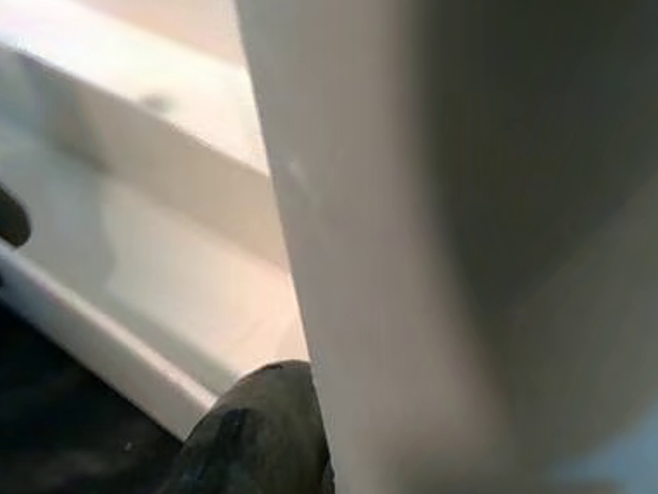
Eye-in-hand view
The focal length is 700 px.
### How far from the camera would you say point 175,44 is? Give it in cm. Round it.
32

### Compare the depth of point 59,372 and point 354,85; which is closer to the camera?
point 354,85

### Camera-to-point 543,83 range? Give it in cm. Round it.
5

### Tell me the distance between the camera and point 434,18. Give it in cm. Round it.
5

### Which has the larger depth value, point 142,304 or point 90,40?
point 90,40

### Estimate the real-world distance between point 59,372 and point 175,44. Give it in cm. Round it.
17

### Distance, point 354,85 to point 142,304? Give it in cm. Round it.
17

### Point 434,18 from point 90,40, distance? Give it in cm. Round it.
30

